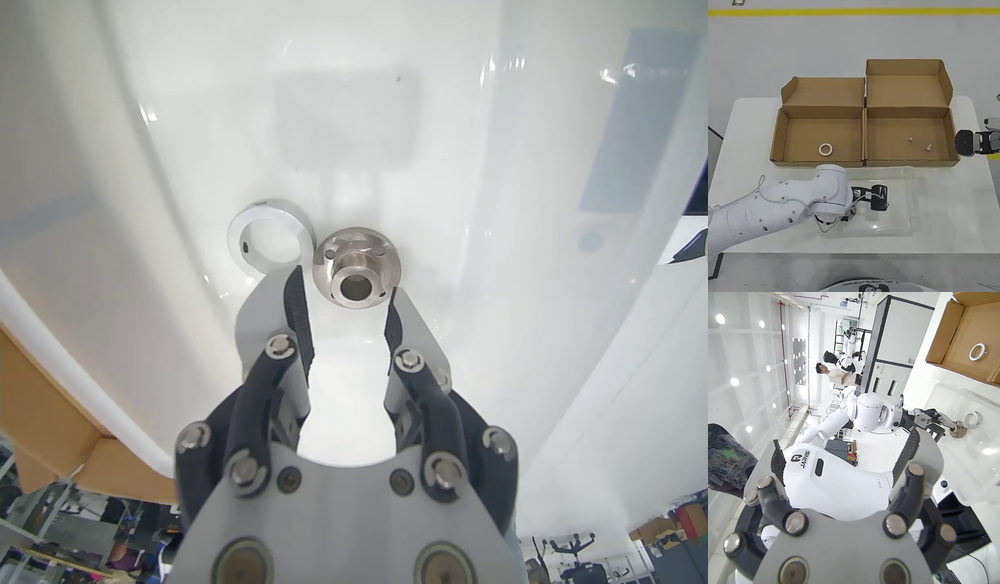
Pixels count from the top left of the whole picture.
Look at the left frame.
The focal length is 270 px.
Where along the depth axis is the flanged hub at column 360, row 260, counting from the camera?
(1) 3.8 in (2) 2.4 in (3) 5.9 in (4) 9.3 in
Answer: 3
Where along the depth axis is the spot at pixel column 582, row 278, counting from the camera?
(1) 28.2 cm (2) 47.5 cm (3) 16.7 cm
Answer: 3
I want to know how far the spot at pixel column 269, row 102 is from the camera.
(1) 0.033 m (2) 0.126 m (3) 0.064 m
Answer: 2
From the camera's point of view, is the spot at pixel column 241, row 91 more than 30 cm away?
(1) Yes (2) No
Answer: 2
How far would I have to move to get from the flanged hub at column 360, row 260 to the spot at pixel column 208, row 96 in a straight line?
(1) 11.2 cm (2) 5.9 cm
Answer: 1
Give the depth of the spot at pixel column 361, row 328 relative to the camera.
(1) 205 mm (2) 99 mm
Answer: 1
